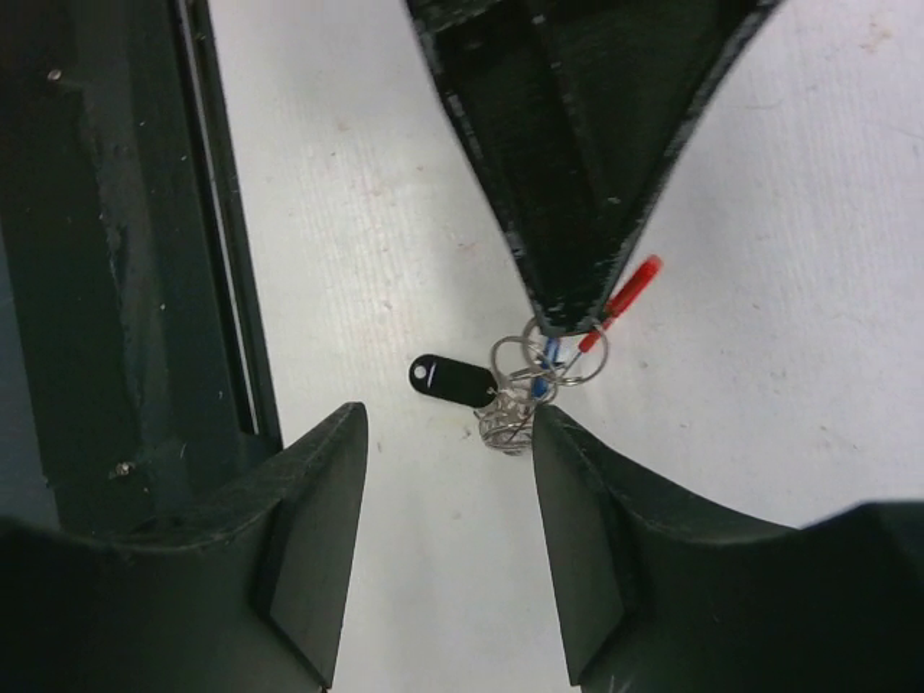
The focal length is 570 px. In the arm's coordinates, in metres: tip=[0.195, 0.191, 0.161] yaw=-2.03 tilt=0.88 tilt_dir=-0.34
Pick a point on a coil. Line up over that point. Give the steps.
Coil: pixel (508, 419)
Going straight down, the gripper lands at: (491, 380)
Gap right in the image: about 0.010 m
Gap up in the image: about -0.021 m
Image right, in the arm's axes = (cos(yaw), sin(yaw)) = (cos(-2.03), sin(-2.03)) = (-0.443, -0.896)
Image up, in the arm's axes = (-sin(yaw), cos(yaw)) = (0.896, -0.443)
Move = gap right * image right + gap up * image up = 0.010 * (-0.443, -0.896) + (-0.021) * (0.896, -0.443) = (-0.023, 0.000) m
Target = tip + move = (0.195, 0.191) + (-0.023, 0.000) = (0.172, 0.191) m
Distance to move = sqrt((-0.023)^2 + 0.000^2) = 0.023 m
Lined up to begin with (within 0.02 m)? 0.023 >= 0.02, so no
